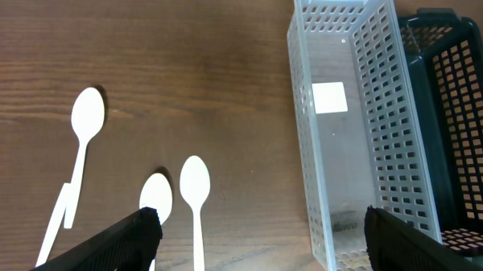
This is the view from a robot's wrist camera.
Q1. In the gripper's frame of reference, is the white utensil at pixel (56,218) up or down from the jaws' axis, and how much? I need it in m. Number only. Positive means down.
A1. 0.155

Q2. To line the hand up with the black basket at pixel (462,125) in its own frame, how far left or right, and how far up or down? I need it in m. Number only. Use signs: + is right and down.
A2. (0.285, 0.082)

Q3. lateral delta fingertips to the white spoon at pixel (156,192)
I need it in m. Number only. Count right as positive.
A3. -0.124

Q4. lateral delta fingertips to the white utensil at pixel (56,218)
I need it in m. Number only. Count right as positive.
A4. -0.237

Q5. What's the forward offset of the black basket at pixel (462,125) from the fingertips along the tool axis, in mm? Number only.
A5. 258

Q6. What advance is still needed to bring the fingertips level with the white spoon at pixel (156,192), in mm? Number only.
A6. 179

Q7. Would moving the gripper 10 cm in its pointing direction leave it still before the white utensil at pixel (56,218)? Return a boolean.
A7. true

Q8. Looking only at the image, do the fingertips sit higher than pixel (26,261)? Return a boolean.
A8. true

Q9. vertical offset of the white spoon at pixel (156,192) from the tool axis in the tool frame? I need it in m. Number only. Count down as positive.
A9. 0.135

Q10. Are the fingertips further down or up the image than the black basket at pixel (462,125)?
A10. down

